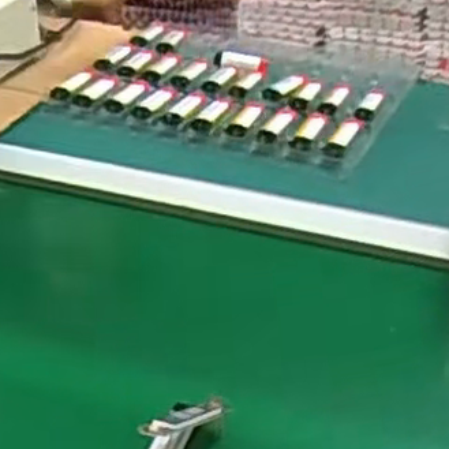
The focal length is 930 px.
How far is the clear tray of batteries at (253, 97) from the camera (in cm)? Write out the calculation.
Endpoints: (71, 75), (376, 136)
Actual size ≈ 30.0 cm
Size in pixels = √((376 - 71)² + (136 - 75)²) = 311 px
Depth = focal length × actual size / size in pixels = 930 × 30.0 / 311 = 89.7 cm
